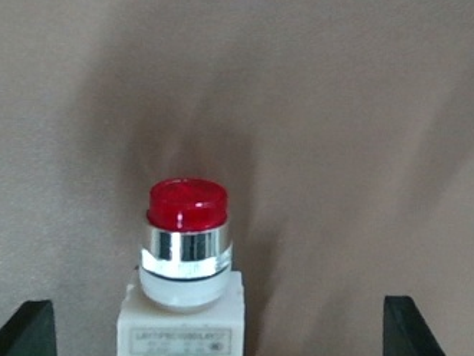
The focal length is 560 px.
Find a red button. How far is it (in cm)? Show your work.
Position in the image: (184, 203)
Endpoints: (150, 205), (226, 205)
Apparent span = 226 - 150 = 76 px
Physical span ≈ 2.2 cm
Distance = focal length · physical span / apparent span = 560 · 2.2 / 76 = 16.2 cm
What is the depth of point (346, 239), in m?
0.187
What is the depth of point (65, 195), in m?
0.177
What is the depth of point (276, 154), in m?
0.179
